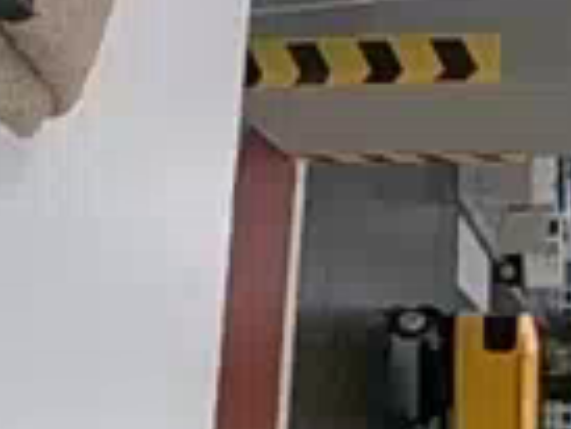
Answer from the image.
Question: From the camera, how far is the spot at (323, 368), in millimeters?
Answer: 3522 mm

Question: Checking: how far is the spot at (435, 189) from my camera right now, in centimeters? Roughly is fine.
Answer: 567 cm

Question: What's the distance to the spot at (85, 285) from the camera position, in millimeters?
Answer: 449 mm

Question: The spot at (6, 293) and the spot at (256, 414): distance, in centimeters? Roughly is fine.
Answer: 253 cm

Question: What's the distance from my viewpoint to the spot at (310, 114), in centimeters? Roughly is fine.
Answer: 264 cm

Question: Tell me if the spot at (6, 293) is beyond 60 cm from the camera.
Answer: Nope

